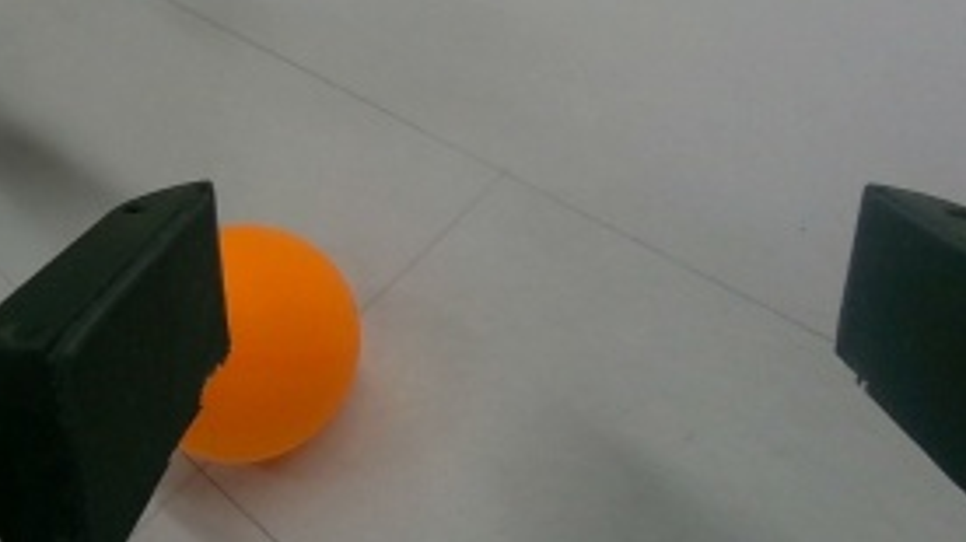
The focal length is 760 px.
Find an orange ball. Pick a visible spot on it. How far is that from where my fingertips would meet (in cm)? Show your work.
Where the fingertips would meet: at (521, 229), depth ≈ 11.2 cm
Orange ball: at (274, 396), depth ≈ 11.8 cm
Ahead = object depth - fingertip depth = 11.8 - 11.2 = 0.6 cm
Right of the fingertips ≈ -3.8 cm
Down from the fingertips ≈ 2.6 cm
Total distance = √(ahead² + right² + down²) = √(0.6² + (-3.8)² + 2.6²) = 4.6 cm
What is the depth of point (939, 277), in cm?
7.7
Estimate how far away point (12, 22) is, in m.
0.245
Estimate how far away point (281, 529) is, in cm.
13.0
